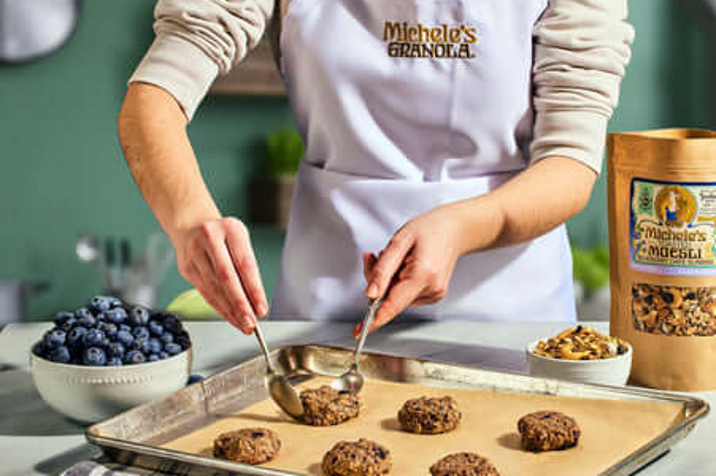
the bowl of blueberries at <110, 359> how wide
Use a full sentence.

The real width of the bowl of blueberries at <110, 359> is roughly 0.14 m.

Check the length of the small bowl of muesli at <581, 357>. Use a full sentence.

Based on the photo, the length of the small bowl of muesli at <581, 357> is estimated at 0.10 m.

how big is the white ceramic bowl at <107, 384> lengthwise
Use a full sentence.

Tip to tip, the white ceramic bowl at <107, 384> measures about 0.13 m.

